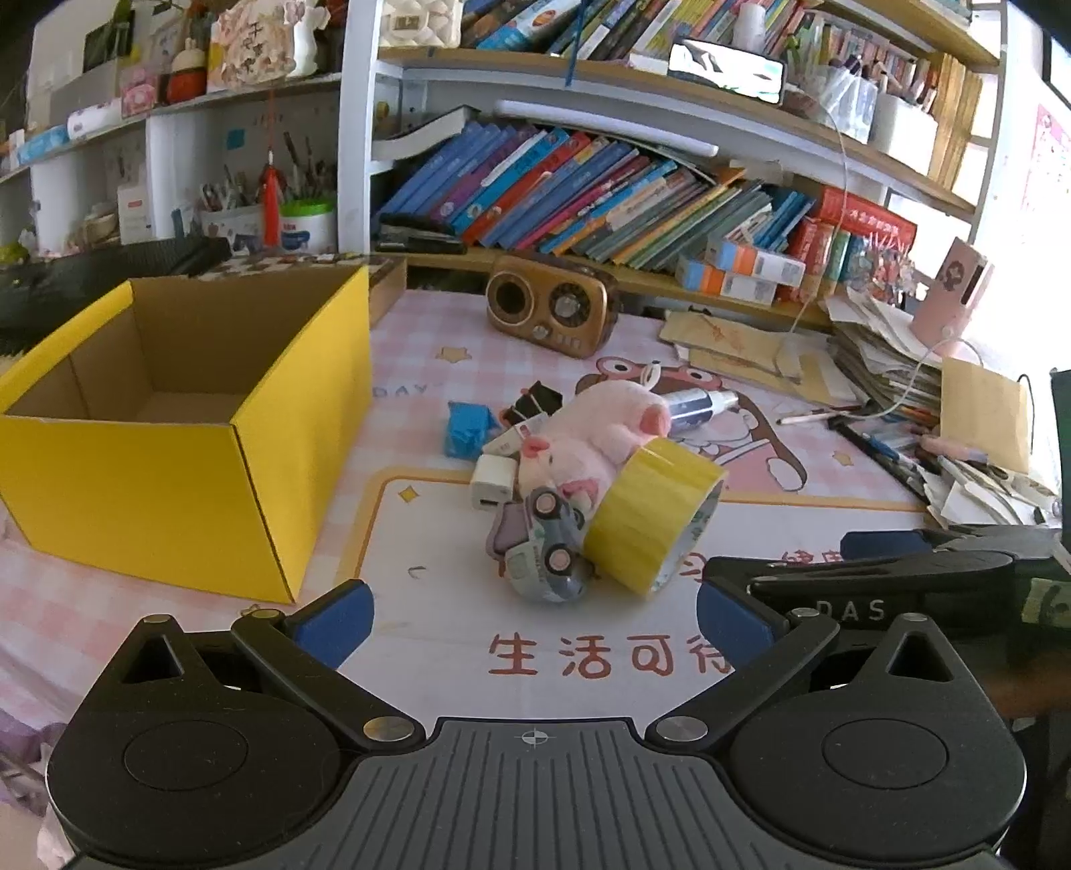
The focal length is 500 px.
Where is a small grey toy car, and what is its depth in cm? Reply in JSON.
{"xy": [537, 539], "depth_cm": 24.7}
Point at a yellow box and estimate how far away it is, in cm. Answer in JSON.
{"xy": [180, 430], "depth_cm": 16.4}
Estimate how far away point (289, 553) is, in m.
0.23
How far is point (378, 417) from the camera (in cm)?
38.3
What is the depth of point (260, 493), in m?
0.19
